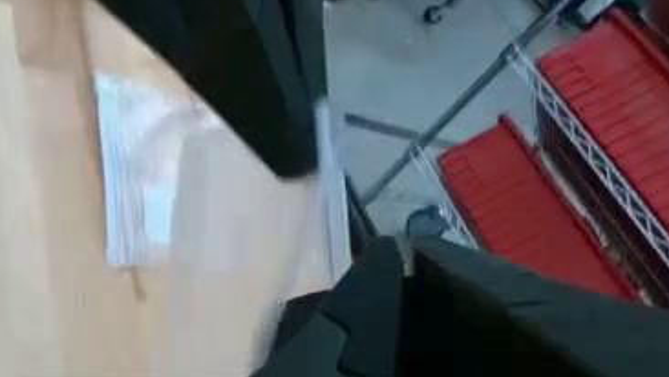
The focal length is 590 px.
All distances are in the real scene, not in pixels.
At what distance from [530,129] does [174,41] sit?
1.358 meters

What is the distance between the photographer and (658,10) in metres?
1.189

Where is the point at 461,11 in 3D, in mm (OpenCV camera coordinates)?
(927, -1288, 4246)

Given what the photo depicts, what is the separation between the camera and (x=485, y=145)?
4.651 feet

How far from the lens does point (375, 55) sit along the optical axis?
9.215 ft

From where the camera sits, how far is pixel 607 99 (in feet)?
3.878

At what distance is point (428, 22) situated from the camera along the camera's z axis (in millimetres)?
3734

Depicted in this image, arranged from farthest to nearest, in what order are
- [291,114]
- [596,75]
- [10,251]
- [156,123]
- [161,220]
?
[596,75] → [156,123] → [161,220] → [10,251] → [291,114]

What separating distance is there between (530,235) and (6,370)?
1.183 m

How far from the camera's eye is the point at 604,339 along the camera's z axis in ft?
0.178

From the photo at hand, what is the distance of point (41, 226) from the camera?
1.037 ft

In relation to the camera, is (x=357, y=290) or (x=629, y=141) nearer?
(x=357, y=290)

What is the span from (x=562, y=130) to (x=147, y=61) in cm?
97.2

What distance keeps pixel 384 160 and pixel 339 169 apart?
6.700ft

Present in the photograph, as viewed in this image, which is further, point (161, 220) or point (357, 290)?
point (161, 220)

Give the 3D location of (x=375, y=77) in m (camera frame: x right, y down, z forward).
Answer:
(0.186, -0.499, 2.641)

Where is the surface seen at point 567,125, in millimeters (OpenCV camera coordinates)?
(471, -128, 1185)

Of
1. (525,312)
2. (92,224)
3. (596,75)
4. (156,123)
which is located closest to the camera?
(525,312)

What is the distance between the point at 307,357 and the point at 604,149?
1201 mm

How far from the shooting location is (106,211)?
34.9 cm

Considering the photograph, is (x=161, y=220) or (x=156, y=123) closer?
(x=161, y=220)

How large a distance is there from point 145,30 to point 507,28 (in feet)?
15.645

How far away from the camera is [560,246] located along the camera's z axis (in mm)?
1259
